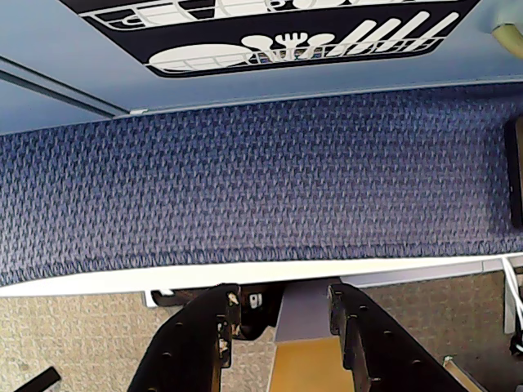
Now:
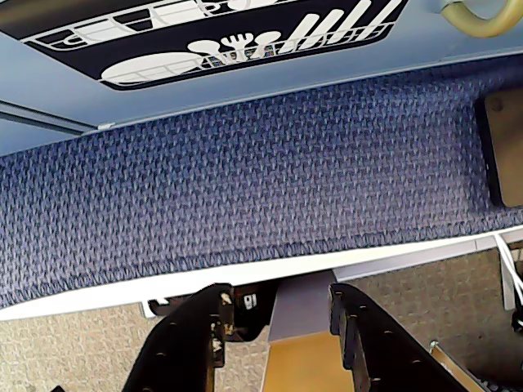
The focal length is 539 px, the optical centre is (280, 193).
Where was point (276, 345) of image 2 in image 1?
[282, 346]
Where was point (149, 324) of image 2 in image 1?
[149, 314]
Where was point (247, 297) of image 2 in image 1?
[253, 296]
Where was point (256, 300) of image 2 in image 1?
[261, 299]
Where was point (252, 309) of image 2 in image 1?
[257, 308]
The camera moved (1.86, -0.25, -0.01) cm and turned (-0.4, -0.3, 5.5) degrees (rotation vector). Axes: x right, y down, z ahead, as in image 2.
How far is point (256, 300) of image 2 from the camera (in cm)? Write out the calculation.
Same point in image 1: (261, 299)
Lens distortion: small
Corrected for the turn = (261, 299) rotated by (0.4, 0.3, -5.5) degrees = (274, 296)
Disparity in x = 274 − 256 = 18 px
Pixels from centre = 274 − 280 = -6 px
Depth = (focal length × move right − pixels from centre × move ahead) ÷ disparity = (539 × 1.86 − (-6) × (-0.01)) ÷ 18 = (1002.54 − 0.06) ÷ 18 = 1002.48 ÷ 18 = 55.7 cm
